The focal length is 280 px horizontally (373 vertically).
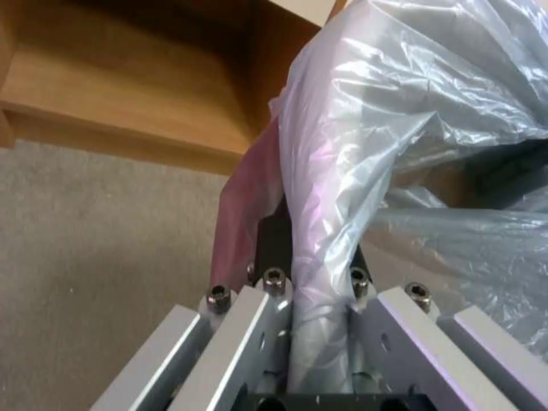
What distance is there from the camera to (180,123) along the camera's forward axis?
46.4 cm

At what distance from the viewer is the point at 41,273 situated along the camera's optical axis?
13.73 inches

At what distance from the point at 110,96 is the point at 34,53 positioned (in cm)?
10.1

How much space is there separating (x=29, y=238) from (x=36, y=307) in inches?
2.85

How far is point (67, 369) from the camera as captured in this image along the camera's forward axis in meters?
0.319

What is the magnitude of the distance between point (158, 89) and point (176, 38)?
12.1cm

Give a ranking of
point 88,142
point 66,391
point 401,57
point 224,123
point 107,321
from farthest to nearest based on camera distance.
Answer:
point 224,123 → point 88,142 → point 107,321 → point 66,391 → point 401,57

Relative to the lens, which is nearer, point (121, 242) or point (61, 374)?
point (61, 374)

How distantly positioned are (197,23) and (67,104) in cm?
30.7

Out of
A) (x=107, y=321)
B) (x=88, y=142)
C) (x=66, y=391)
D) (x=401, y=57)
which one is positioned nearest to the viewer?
(x=401, y=57)

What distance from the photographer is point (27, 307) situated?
1.076 feet

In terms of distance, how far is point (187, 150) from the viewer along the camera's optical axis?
478 millimetres

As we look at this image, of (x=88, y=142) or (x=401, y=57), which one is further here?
(x=88, y=142)

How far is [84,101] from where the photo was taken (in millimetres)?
397

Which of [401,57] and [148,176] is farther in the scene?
[148,176]

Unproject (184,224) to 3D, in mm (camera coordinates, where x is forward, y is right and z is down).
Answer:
(469, -152, 24)

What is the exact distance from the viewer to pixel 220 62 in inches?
22.75

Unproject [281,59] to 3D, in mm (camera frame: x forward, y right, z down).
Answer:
(480, 10, -188)

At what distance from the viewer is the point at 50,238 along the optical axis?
0.369 metres

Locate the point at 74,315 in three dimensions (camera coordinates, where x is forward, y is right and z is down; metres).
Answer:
(0.346, -0.251, 0.104)

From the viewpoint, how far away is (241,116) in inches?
21.17

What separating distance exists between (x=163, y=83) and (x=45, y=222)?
23.9 centimetres

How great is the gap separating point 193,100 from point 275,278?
0.455 m
